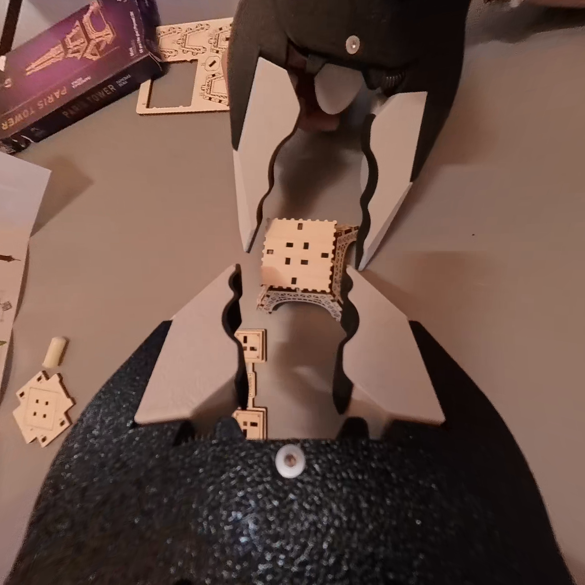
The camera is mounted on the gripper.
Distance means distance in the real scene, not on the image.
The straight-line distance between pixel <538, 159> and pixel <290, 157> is 0.176 m.
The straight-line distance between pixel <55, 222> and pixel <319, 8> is 0.284 m.
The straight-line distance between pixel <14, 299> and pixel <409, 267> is 0.354 m.
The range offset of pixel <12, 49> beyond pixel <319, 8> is 0.175 m.
